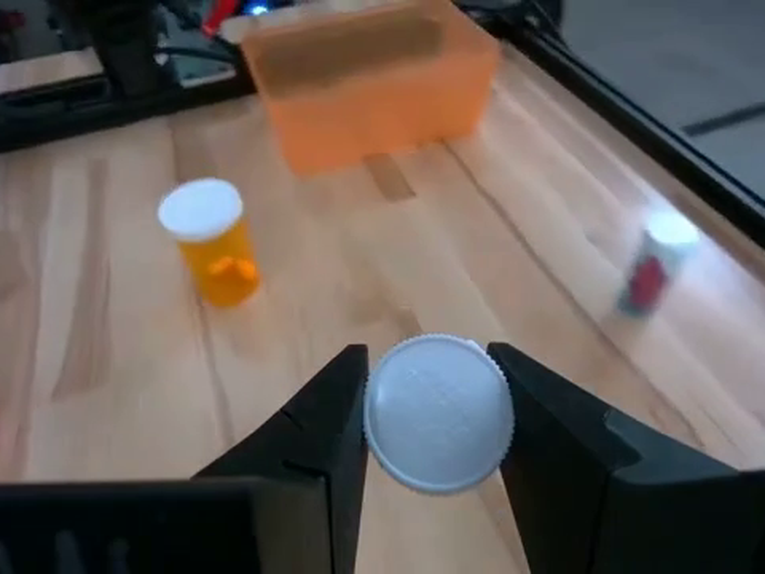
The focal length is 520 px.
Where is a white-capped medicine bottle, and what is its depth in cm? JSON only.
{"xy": [437, 408], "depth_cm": 8.3}
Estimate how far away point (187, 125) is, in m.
0.461
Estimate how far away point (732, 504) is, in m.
0.041
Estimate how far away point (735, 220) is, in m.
0.344
